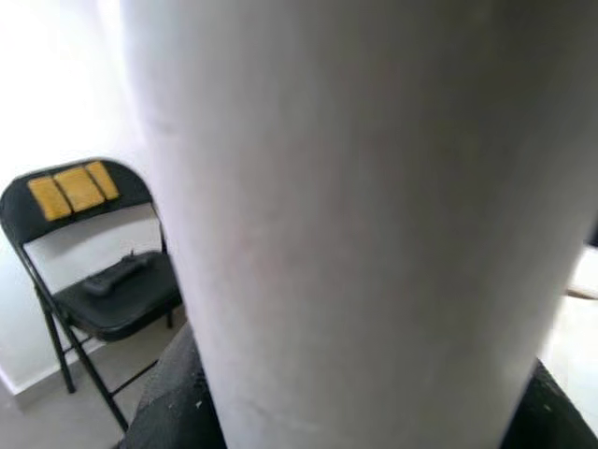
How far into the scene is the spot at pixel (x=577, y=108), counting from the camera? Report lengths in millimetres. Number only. 46
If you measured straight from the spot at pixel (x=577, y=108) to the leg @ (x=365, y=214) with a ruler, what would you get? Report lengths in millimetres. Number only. 29
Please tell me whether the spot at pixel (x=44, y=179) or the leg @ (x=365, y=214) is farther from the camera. spot at pixel (x=44, y=179)
